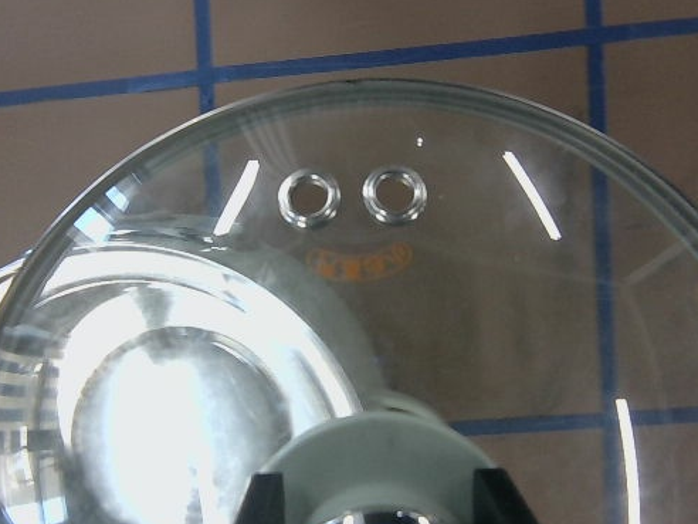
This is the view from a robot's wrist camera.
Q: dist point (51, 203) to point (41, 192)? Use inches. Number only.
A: 0.4
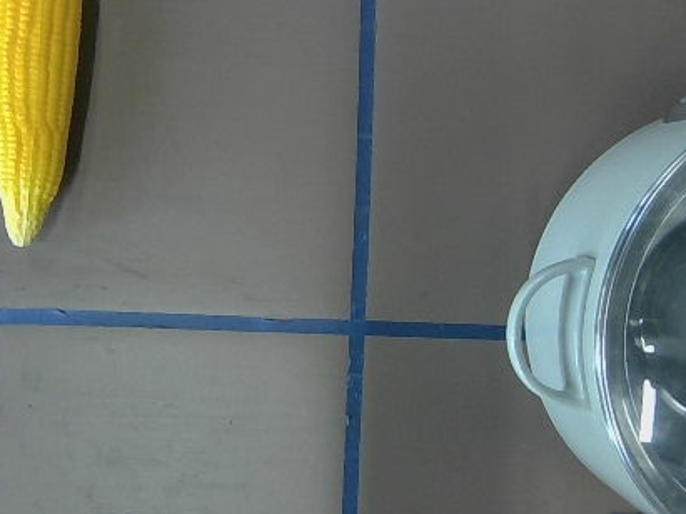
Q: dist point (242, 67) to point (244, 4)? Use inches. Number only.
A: 1.6
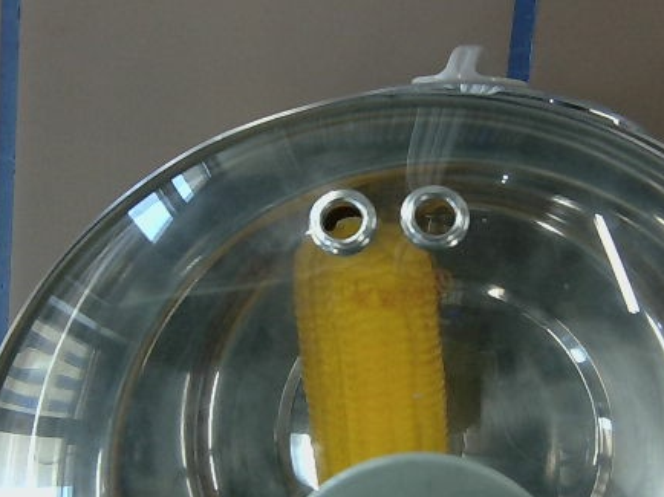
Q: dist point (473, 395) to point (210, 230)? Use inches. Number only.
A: 5.2
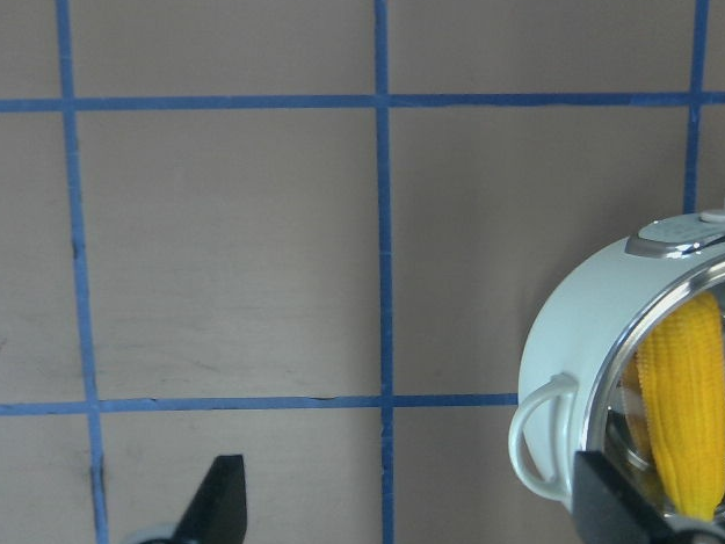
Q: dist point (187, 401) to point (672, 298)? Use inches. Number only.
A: 13.9
